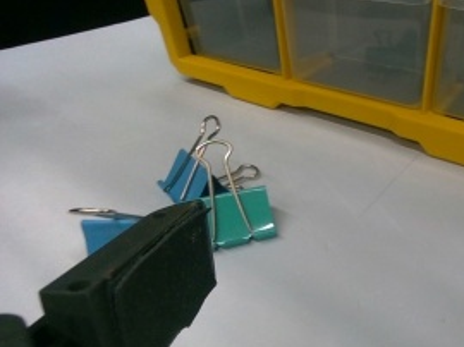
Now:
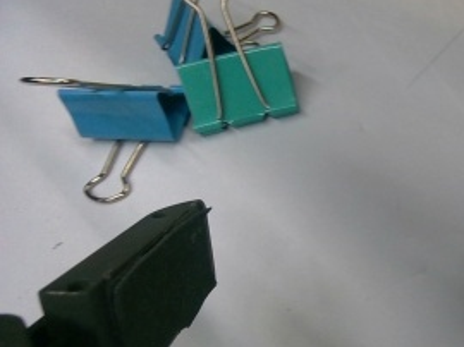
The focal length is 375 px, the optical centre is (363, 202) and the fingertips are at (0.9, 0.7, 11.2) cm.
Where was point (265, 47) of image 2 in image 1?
[253, 188]
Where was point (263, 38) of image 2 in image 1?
[245, 183]
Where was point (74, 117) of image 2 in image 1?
[88, 242]
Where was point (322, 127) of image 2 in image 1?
[295, 247]
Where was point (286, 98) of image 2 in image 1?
[267, 226]
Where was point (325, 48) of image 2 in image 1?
[296, 190]
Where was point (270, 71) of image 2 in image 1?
[256, 206]
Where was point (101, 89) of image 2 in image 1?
[121, 219]
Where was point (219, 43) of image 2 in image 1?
[216, 186]
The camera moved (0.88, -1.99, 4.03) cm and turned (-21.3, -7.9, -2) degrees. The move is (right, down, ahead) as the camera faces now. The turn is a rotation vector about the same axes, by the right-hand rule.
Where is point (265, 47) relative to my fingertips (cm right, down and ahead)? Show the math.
Match in image 1: (253, 188)
Lens distortion: small
With the camera's turn undone = (253, 188) rotated by (21.3, 7.9, 2) degrees = (304, 39)
Parallax in x = 304 - 265 = 39 px
Pixels from centre = 304 - 363 = -59 px
Depth = (focal length · move right - pixels from centre · move ahead) / parallax = (375 · 0.88 - (-59) · 4.03) / 39 = (330 - (-237.77)) / 39 = 567.77 / 39 = 14.6 cm
Right of the camera = (x - centre x) · depth / focal length = (265 - 363) · 14.6 / 375 = -3.8 cm
Down from the camera = (y - centre y) · depth / focal length = (47 - 202) · 14.6 / 375 = -6.0 cm
Offset = (right, down, depth) - fingertips = (-3.8, -6.0, 14.6) - (0.9, 0.7, 11.2) = (-4.7, -6.7, 3.4) cm
Between the fingers? no
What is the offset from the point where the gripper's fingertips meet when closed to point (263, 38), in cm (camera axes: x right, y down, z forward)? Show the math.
Match in image 1: (245, 183)
Lens distortion: small
With the camera's turn undone = (245, 183) rotated by (21.3, 7.9, 2) degrees = (295, 33)
Parallax in x = 295 - 263 = 32 px
Pixels from centre = 295 - 363 = -68 px
Depth = (focal length · move right - pixels from centre · move ahead) / parallax = (375 · 0.88 - (-68) · 4.03) / 32 = (330 - (-274.04)) / 32 = 604.04 / 32 = 18.9 cm
Right of the camera = (x - centre x) · depth / focal length = (263 - 363) · 18.9 / 375 = -5.0 cm
Down from the camera = (y - centre y) · depth / focal length = (38 - 202) · 18.9 / 375 = -8.3 cm
Offset = (right, down, depth) - fingertips = (-5.0, -8.3, 18.9) - (0.9, 0.7, 11.2) = (-5.9, -9.0, 7.7) cm
Between the fingers? no
